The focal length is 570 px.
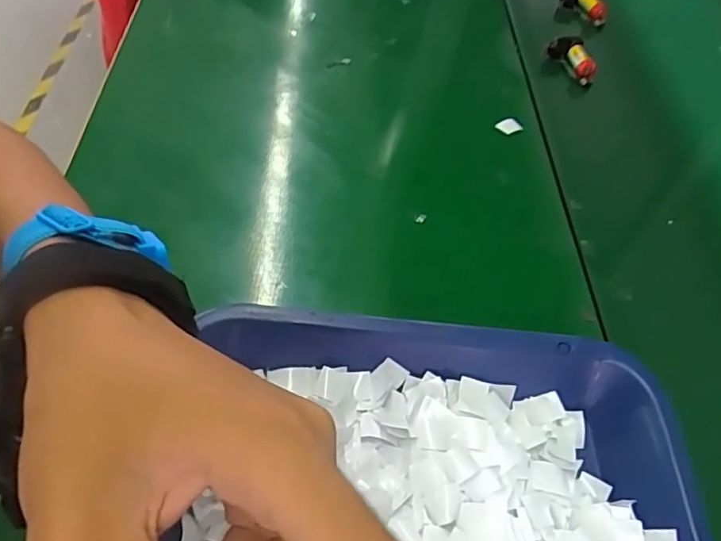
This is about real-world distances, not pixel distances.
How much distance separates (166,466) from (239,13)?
0.45 m

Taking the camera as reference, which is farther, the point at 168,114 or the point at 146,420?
the point at 168,114

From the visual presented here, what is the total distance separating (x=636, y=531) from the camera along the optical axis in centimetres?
26.1

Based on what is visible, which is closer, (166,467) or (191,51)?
(166,467)

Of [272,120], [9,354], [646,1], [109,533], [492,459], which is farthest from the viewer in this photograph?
[646,1]

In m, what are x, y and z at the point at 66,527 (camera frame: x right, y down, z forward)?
(-0.067, 0.059, 0.132)

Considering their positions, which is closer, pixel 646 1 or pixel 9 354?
pixel 9 354

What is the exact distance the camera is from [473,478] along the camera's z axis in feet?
0.87

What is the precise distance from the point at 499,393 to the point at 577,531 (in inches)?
2.83

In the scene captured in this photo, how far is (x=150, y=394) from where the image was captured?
0.15 meters

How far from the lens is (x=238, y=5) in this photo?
0.50 m

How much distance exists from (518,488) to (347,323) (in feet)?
0.37

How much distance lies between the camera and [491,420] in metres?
0.28

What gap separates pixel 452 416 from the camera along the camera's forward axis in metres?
0.28

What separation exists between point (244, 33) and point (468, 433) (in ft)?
1.19

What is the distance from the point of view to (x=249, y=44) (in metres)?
0.46

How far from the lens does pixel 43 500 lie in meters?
0.14

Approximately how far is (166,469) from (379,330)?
163 mm

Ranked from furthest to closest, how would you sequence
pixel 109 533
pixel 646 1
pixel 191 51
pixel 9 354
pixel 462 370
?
pixel 646 1 → pixel 191 51 → pixel 462 370 → pixel 9 354 → pixel 109 533

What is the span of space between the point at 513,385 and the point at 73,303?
21.4 centimetres

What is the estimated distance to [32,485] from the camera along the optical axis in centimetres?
14.2

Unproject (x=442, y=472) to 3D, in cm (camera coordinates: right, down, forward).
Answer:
(3.9, 9.5, 26.7)

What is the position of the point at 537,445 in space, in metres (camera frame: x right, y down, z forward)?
(0.089, 0.088, 0.287)
